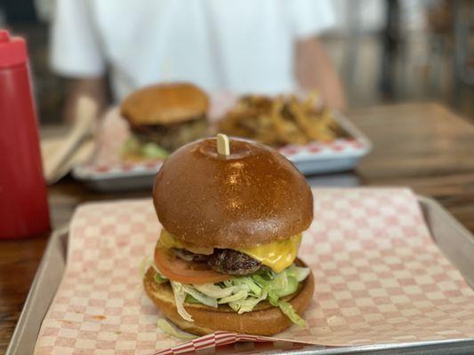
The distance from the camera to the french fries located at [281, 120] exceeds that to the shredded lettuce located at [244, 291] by thirty-four centimetres.
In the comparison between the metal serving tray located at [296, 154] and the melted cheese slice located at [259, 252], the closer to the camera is the melted cheese slice.
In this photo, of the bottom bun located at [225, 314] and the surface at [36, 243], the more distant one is the surface at [36, 243].
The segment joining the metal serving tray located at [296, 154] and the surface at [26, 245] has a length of twenty-nine centimetres.
